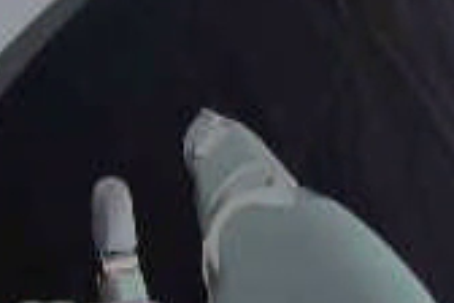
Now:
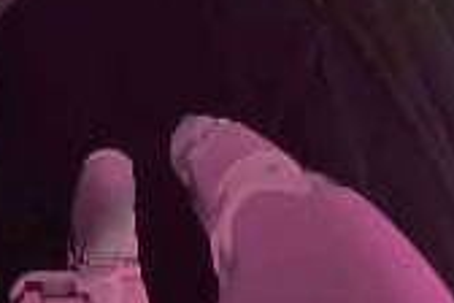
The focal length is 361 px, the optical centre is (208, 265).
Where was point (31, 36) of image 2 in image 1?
[80, 58]
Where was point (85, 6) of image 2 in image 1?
[130, 30]
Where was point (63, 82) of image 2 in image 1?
[111, 102]
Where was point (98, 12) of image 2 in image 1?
[143, 35]
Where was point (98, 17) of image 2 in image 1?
[143, 40]
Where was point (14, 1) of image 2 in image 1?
[64, 24]
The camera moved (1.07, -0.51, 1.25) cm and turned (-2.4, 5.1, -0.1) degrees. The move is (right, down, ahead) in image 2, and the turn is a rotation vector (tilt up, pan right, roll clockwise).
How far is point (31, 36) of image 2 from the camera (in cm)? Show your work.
Same point in image 1: (80, 58)
Lens distortion: too large to triangulate
Depth by eye ≈ 26.1 cm
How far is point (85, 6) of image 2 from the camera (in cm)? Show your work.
Same point in image 1: (130, 30)
Lens distortion: too large to triangulate
Depth by eye ≈ 28.8 cm
